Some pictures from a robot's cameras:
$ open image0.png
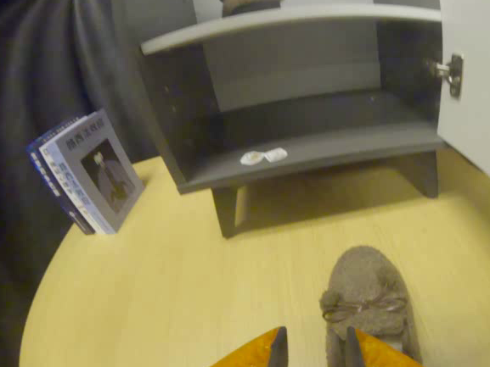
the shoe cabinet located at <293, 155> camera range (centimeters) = 34.3
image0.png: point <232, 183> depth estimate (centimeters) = 33.9
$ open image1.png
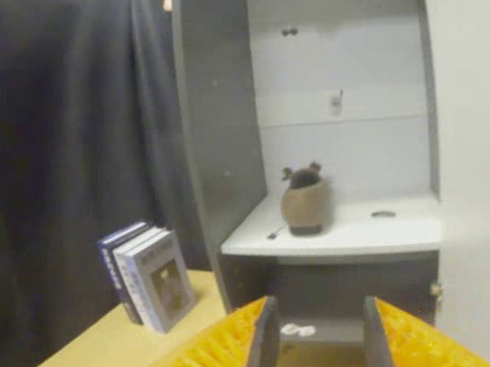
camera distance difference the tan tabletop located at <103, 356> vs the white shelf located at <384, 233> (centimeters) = 20.9
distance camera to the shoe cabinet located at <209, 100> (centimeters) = 57.1
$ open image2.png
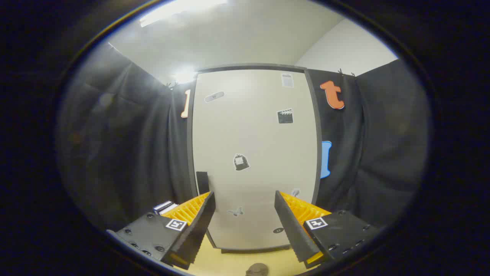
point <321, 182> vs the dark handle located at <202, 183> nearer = dark handle located at <202, 183>
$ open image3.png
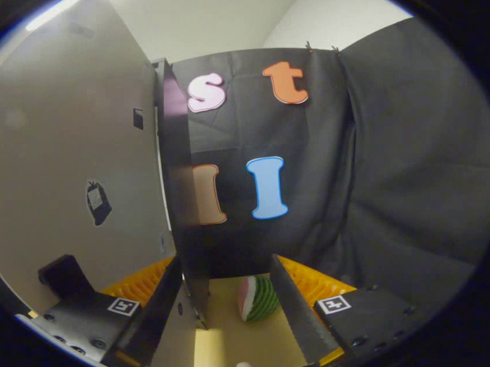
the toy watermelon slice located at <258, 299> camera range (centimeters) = 50.3
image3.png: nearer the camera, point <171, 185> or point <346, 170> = point <171, 185>
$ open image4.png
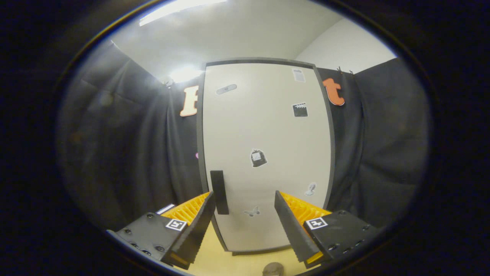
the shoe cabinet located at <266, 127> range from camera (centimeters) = 27.7
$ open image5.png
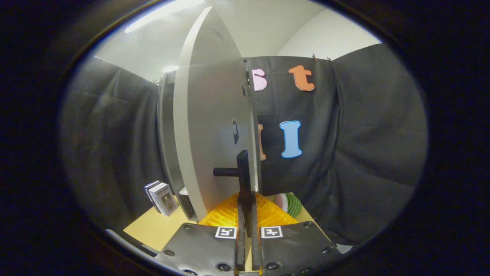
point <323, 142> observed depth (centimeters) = 80.0
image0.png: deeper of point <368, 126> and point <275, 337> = point <368, 126>
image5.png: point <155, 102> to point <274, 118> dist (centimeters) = 116.1
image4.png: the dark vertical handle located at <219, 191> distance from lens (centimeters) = 26.0
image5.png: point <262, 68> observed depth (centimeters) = 76.7
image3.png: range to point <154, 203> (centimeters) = 31.8
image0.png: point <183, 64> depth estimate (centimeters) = 38.2
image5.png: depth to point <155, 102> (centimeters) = 95.8
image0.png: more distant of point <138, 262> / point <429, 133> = point <138, 262>
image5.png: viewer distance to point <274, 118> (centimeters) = 82.7
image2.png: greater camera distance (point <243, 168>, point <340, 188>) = point <340, 188>
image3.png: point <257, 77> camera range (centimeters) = 69.9
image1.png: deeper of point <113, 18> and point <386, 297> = point <113, 18>
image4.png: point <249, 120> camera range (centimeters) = 27.5
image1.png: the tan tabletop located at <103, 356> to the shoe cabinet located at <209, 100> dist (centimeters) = 68.0
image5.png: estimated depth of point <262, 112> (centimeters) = 83.0
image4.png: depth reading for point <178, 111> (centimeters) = 90.4
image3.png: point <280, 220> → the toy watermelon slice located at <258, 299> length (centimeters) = 39.7
